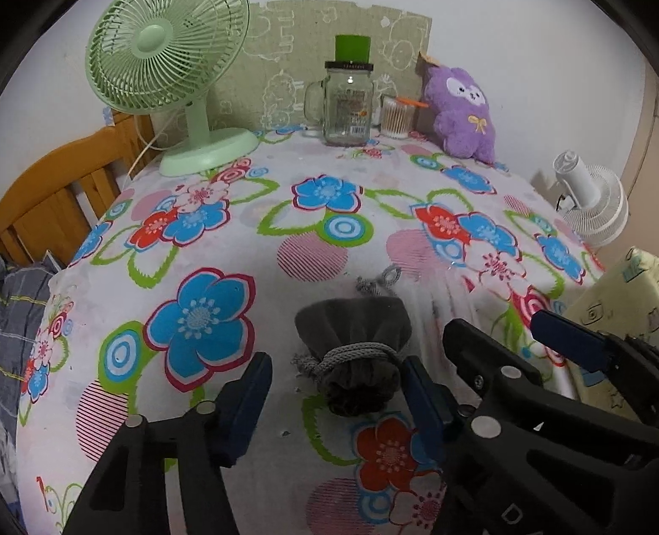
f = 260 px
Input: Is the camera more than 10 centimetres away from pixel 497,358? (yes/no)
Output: No.
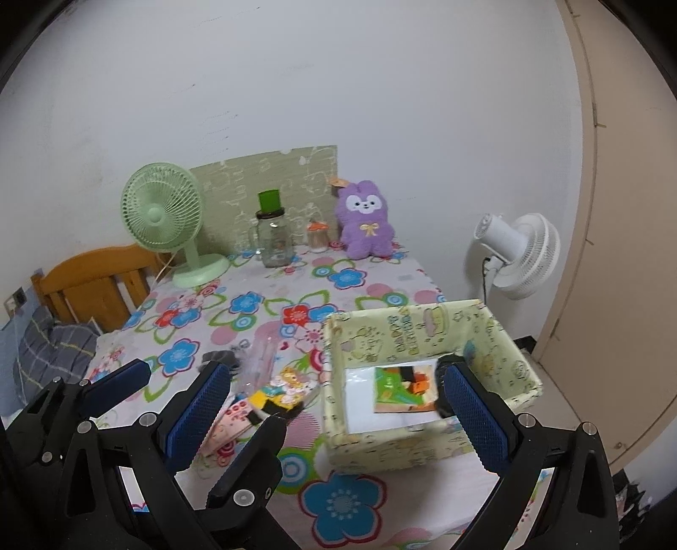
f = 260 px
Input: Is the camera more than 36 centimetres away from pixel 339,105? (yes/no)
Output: Yes.
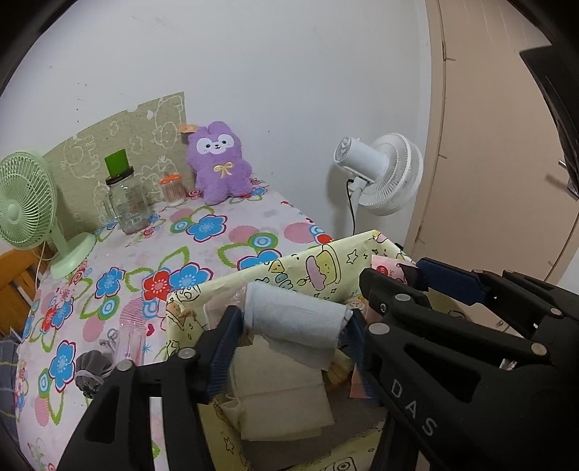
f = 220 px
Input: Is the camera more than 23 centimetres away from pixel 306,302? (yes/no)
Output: No.
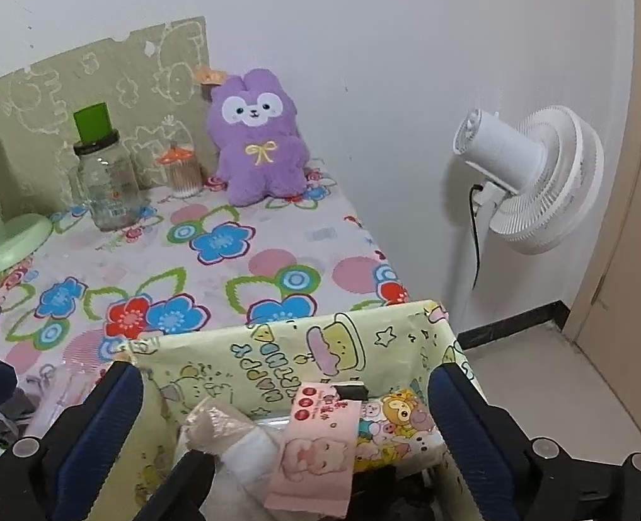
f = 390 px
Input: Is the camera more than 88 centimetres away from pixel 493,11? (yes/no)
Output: No.
